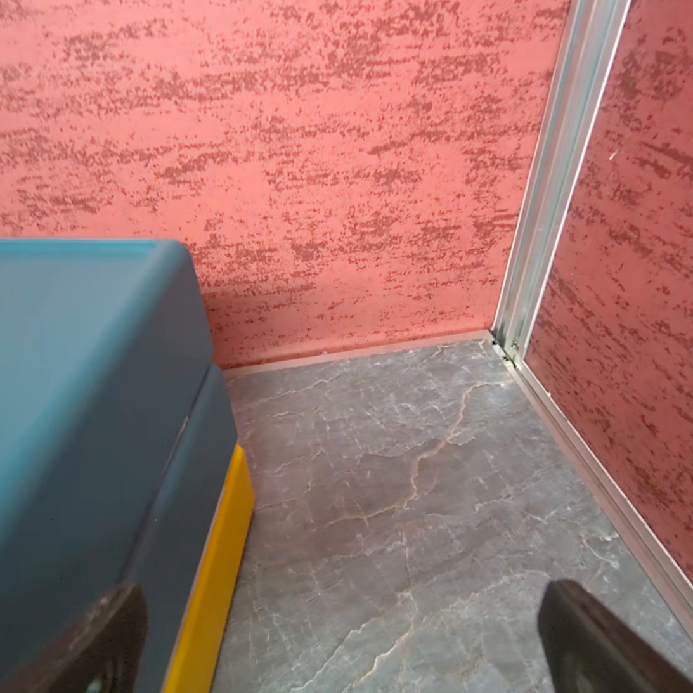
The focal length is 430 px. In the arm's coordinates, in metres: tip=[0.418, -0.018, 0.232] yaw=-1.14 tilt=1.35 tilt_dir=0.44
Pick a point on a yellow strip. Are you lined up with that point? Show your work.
Yellow strip: pixel (193, 665)
Where the gripper would land, going straight down: below the image
Gap right in the image: about -0.089 m
Gap up in the image: about 0.043 m
Image right, in the arm's axes = (cos(yaw), sin(yaw)) = (cos(-1.14), sin(-1.14)) = (0.418, -0.909)
Image up, in the arm's axes = (-sin(yaw), cos(yaw)) = (0.909, 0.418)
Move = gap right * image right + gap up * image up = -0.089 * (0.418, -0.909) + 0.043 * (0.909, 0.418) = (0.002, 0.099) m
Target = tip + move = (0.418, -0.018) + (0.002, 0.099) = (0.420, 0.081) m
Distance to move = sqrt(0.002^2 + 0.099^2) = 0.099 m
Lined up (within 0.02 m)? 0.099 >= 0.02, so no
